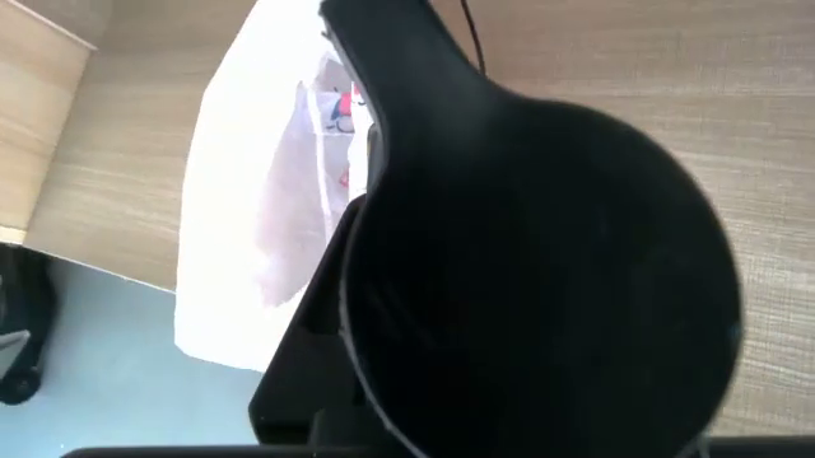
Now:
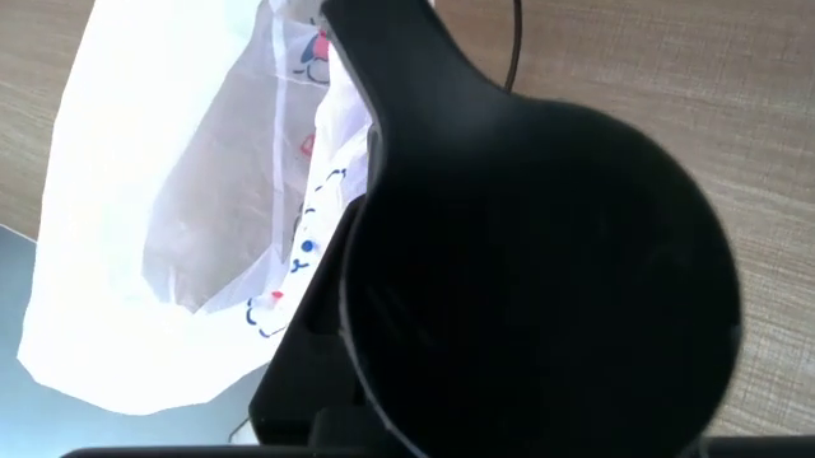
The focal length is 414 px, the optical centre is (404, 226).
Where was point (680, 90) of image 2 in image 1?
[609, 93]
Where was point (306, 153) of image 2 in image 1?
[344, 185]
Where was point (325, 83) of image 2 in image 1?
[351, 131]
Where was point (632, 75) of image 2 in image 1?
[573, 88]
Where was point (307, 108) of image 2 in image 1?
[340, 152]
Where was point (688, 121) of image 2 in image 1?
[618, 114]
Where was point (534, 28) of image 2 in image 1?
[497, 67]
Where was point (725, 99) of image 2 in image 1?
[642, 94]
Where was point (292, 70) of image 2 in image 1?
[325, 127]
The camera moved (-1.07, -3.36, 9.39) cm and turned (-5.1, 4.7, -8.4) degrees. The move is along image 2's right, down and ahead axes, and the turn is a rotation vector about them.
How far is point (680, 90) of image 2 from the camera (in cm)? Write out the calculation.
In image 1: (609, 93)
Lens distortion: small
With the camera's turn undone = (609, 93) rotated by (5.1, -4.7, 8.4) degrees = (593, 86)
Disparity in x = 593 - 680 = -87 px
Pixels from centre = 593 - 404 = 189 px
Depth = (focal length × move right - pixels from centre × move ahead) / disparity = (414 × (-1.07) - 189 × 9.39) / (-87) = (-442.98 - 1774.71) / (-87) = -2217.69 / (-87) = 25.5 cm
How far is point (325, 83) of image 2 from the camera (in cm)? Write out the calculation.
In image 1: (351, 131)
Lens distortion: small
With the camera's turn undone = (351, 131) rotated by (5.1, -4.7, 8.4) degrees = (332, 80)
Disparity in x = 332 - 325 = 7 px, too small to triangulate
Estimated depth ≈ 32.2 cm
